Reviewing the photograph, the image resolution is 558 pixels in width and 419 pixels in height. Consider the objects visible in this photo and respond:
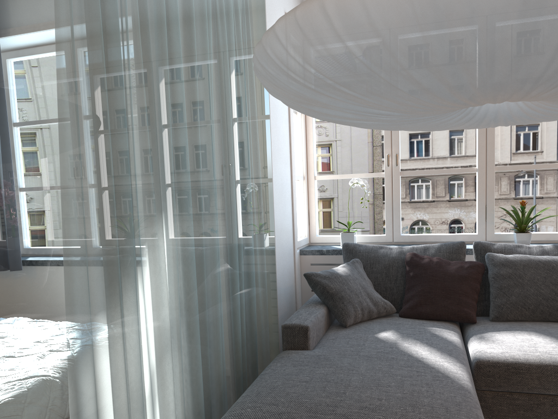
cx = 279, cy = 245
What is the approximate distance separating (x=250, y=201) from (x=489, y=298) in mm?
1619

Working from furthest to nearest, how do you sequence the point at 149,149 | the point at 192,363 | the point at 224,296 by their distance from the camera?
the point at 224,296 → the point at 192,363 → the point at 149,149

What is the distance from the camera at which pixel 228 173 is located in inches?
95.5

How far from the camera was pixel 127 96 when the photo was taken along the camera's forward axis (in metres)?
1.61

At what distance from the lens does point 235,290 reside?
8.19 ft

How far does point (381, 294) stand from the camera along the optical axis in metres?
3.19

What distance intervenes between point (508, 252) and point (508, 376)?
1046 millimetres

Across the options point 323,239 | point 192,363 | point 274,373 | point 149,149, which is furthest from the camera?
point 323,239

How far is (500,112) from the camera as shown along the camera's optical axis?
5.12 feet

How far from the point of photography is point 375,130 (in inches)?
2310

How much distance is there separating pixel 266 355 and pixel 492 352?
4.23 ft

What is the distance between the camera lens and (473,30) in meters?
0.90

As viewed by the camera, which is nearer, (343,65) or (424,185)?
(343,65)

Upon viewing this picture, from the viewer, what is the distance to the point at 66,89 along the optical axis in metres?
1.33

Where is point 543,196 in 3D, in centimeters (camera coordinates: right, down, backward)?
(2755, -511, -5018)

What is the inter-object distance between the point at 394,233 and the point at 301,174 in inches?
601

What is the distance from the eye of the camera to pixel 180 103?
195 centimetres

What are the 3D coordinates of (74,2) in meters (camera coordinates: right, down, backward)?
(-0.58, -0.69, -1.37)

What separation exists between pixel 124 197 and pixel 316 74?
0.77 m

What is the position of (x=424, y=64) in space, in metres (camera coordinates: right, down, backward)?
(0.31, -0.38, -1.02)

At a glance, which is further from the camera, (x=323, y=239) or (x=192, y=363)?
(x=323, y=239)

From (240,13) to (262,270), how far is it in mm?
1445

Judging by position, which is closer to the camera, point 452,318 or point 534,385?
point 534,385
